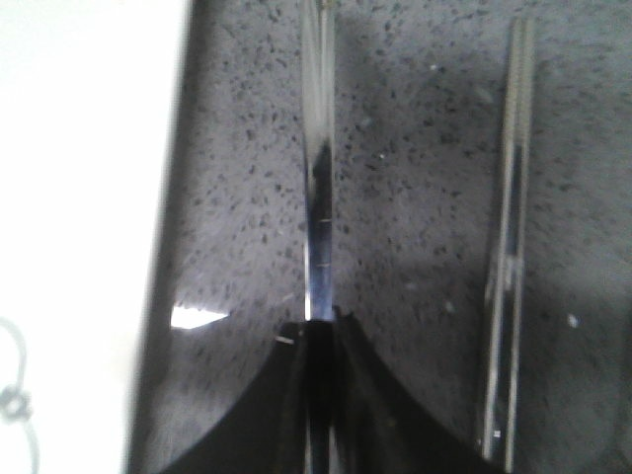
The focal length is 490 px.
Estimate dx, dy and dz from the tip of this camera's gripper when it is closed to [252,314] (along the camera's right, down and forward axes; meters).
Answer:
(-0.022, -0.004, 0.038)

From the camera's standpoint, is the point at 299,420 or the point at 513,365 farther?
the point at 513,365

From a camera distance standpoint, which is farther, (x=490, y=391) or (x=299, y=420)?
(x=490, y=391)

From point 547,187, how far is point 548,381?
0.06m

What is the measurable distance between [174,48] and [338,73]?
5.1 cm

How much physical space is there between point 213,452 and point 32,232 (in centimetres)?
11.8

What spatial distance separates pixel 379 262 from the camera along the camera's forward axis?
155mm

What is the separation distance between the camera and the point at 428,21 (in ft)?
0.51

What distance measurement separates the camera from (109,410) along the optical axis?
153 mm

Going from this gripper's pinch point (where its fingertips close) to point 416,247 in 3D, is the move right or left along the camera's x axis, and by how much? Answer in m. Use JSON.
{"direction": "right", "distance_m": 0.030}

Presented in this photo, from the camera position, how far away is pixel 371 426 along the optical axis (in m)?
0.07

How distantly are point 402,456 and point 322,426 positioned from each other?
0.04m

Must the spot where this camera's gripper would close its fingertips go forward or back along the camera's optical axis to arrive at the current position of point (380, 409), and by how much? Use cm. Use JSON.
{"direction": "back", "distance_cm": 4.1}

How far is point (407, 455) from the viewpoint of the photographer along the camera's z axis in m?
0.06

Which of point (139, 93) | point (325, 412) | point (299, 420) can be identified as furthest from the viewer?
point (139, 93)

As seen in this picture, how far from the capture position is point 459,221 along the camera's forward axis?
0.15 meters

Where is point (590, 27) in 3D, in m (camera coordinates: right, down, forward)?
(0.087, -0.062, 0.154)

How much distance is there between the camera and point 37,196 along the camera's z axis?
0.15 metres

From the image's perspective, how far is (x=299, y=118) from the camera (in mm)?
154

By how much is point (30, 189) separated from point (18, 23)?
0.05 m

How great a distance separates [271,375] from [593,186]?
0.404ft

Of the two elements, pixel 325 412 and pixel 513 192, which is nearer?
pixel 325 412

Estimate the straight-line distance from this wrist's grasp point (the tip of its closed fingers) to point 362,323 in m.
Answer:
0.04

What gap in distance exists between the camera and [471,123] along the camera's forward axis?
0.15 m

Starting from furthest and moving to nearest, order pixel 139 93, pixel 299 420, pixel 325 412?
pixel 139 93 > pixel 325 412 > pixel 299 420

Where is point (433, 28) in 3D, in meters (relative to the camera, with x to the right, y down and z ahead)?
(0.038, -0.062, 0.154)

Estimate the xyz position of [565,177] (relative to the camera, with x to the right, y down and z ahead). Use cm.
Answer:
(7.9, -1.5, 15.4)
